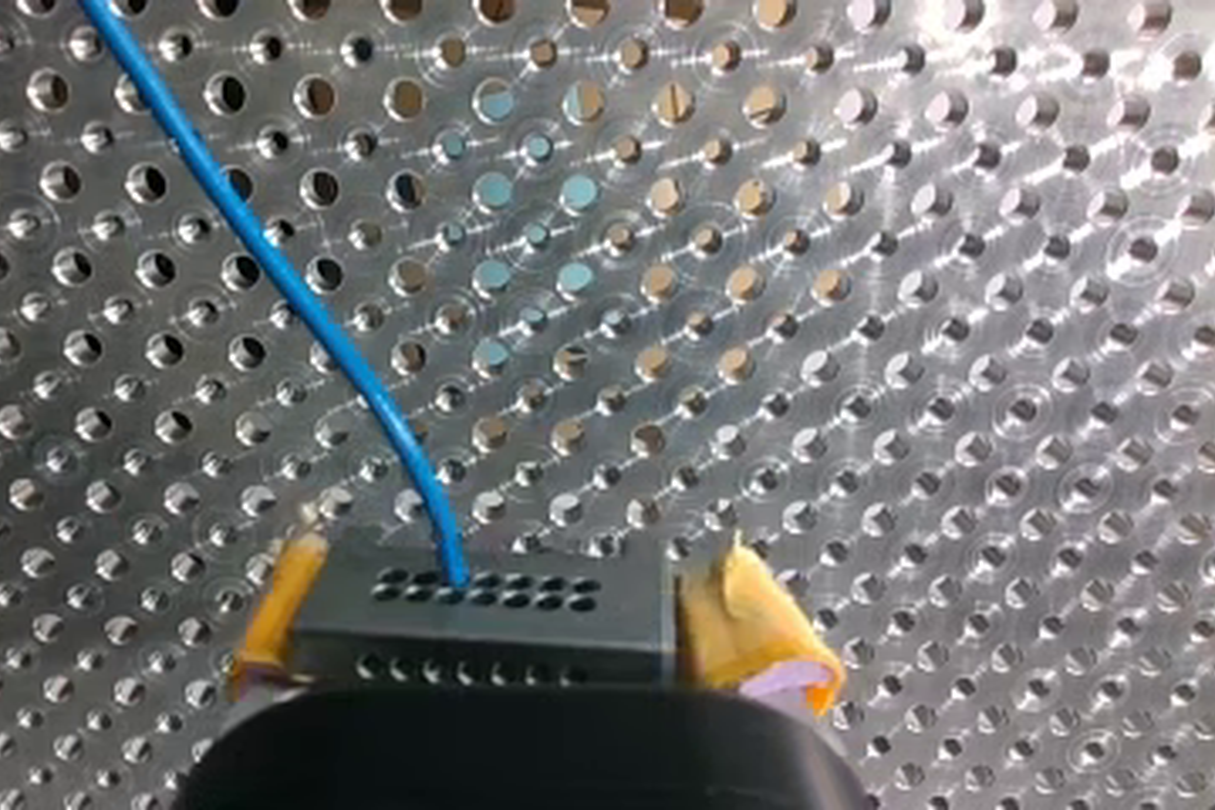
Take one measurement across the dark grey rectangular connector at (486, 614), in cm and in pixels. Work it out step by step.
Real span ≈ 4.1 cm
Endpoints: (302, 614), (673, 614)
Apparent span = 673 - 302 = 371 px
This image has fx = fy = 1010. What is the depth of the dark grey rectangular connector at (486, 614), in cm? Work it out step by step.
Distance = focal length × real span / apparent span = 1010 × 4.1 / 371 = 11.2 cm
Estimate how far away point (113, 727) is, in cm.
29.4
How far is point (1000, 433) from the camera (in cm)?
25.5
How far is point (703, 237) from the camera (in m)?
0.242
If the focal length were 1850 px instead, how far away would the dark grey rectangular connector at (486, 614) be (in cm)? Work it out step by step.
Distance = focal length × real span / apparent span = 1850 × 4.1 / 371 = 20.4 cm
